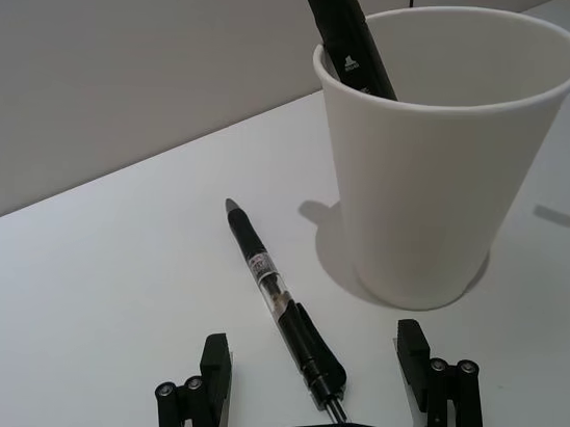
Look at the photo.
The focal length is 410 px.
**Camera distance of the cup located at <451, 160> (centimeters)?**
about 12.0 centimeters

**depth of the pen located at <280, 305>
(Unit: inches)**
about 7.5 inches

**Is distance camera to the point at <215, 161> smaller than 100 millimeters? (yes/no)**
no

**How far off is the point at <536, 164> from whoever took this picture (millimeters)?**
about 265 millimeters

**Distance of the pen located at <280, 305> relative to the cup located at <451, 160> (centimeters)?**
about 10.6 centimeters

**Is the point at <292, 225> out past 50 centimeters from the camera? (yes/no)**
no

